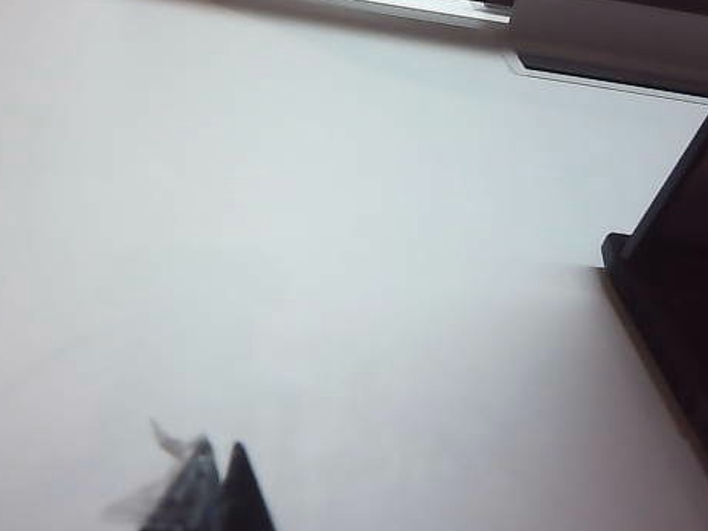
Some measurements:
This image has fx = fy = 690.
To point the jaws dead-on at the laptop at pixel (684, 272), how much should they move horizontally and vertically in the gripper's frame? right: 0.21 m and down: 0.13 m
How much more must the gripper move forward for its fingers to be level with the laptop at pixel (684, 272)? 0.23 m
